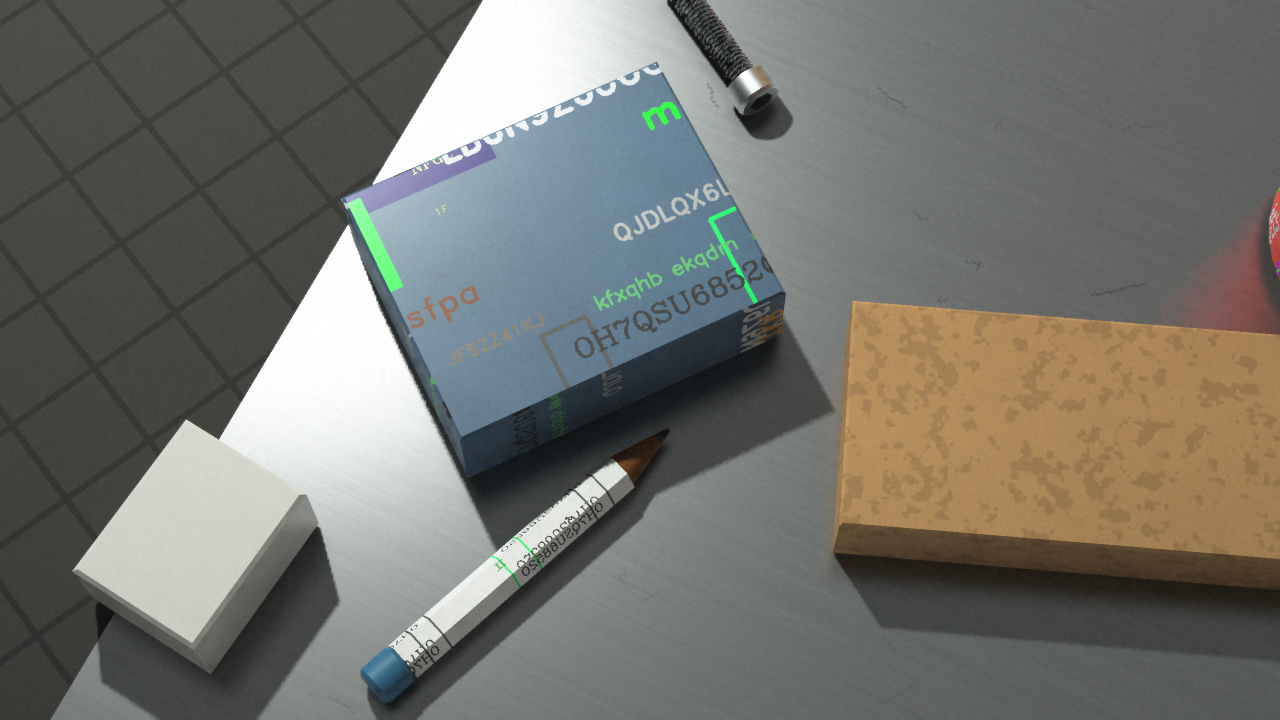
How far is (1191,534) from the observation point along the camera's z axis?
554 millimetres

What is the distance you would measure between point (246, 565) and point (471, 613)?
5.4cm

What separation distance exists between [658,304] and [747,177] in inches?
2.36

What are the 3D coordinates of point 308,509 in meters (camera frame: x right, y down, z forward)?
(-0.079, 0.036, 0.565)

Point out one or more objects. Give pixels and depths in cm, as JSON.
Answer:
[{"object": "block", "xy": [197, 546], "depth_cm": 55.2}, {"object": "bolt", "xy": [729, 58], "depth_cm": 61.6}]

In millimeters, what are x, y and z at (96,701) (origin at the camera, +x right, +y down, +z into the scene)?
(-130, 82, 564)

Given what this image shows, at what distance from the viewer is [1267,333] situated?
1.959ft

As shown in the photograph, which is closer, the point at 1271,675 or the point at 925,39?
the point at 1271,675

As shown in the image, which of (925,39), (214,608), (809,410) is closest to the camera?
(214,608)

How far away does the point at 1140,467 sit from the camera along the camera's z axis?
56.0cm

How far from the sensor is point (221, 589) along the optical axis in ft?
1.799

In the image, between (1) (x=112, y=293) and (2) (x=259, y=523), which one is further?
(1) (x=112, y=293)

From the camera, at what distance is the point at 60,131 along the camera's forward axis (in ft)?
2.036

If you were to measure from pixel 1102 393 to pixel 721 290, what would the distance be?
0.311 feet

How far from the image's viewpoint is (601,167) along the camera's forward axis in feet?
1.916

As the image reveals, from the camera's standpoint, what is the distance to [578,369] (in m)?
0.564

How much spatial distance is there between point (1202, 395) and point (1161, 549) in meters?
0.041

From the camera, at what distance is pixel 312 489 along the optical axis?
0.583 meters
